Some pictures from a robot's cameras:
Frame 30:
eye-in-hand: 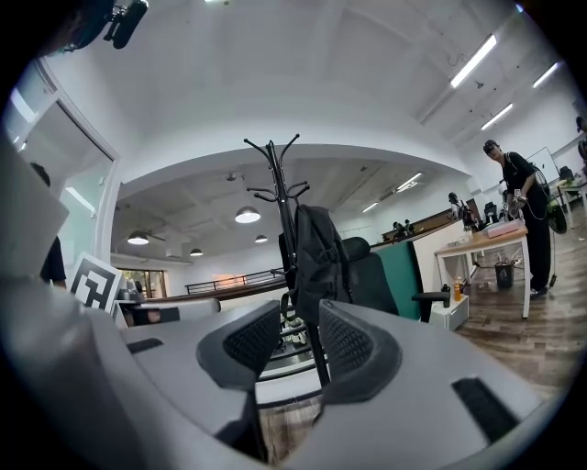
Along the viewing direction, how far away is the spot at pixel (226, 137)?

106.9 cm

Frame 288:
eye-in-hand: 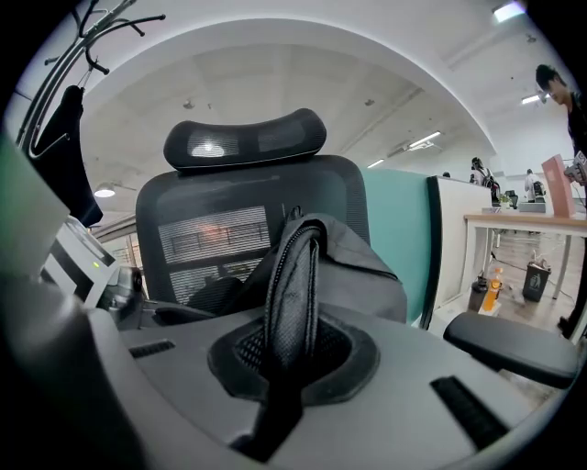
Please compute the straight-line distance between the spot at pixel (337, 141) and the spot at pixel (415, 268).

465.1 cm

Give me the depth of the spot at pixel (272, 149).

27.9 cm

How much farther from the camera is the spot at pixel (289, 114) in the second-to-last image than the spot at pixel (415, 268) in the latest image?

75.1 cm

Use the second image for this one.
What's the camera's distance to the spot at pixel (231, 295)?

20.8 cm

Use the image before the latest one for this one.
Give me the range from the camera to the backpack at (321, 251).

41.7 cm

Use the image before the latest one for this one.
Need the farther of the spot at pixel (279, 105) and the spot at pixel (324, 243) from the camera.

the spot at pixel (279, 105)

